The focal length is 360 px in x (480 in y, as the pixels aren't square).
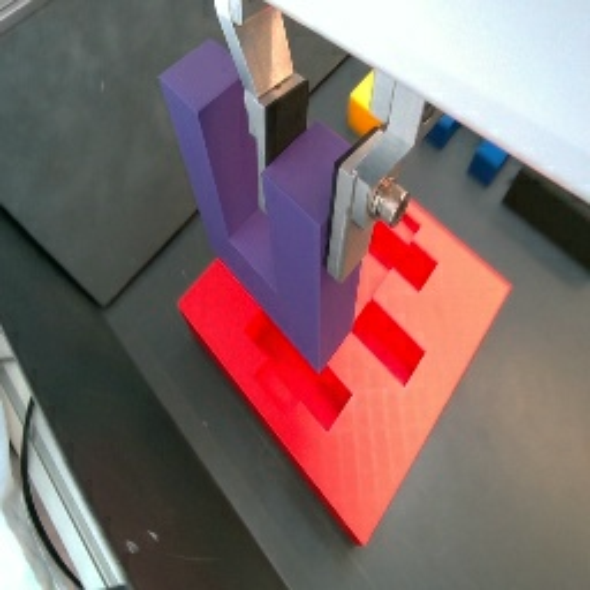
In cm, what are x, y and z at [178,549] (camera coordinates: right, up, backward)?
(-7.3, -12.6, -23.9)

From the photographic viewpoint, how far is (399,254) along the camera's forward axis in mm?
392

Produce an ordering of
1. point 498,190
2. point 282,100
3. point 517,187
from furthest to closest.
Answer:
1. point 498,190
2. point 517,187
3. point 282,100

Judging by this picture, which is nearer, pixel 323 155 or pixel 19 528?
pixel 323 155

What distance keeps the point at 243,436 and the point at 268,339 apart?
0.078 m

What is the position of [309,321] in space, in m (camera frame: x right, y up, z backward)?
(0.011, -0.009, -0.183)

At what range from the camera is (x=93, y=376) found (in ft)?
0.988

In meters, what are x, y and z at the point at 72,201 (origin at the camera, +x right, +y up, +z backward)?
(-0.227, 0.076, -0.378)

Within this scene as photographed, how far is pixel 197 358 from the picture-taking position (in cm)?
38.5

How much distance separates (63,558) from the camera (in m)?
0.341

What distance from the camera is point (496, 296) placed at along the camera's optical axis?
0.341 metres

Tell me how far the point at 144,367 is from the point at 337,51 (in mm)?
424

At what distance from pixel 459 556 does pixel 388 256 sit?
0.751ft

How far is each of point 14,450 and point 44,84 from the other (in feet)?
0.928

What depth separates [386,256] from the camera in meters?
0.411

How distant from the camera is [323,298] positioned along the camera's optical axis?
0.164 meters

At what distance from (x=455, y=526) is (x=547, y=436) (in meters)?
0.116

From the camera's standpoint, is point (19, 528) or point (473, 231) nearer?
point (19, 528)

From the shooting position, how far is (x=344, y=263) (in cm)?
13.7

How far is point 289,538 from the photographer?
0.322m

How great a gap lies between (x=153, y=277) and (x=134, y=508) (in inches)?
9.11

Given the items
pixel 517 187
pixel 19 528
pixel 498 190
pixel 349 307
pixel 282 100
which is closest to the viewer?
pixel 282 100
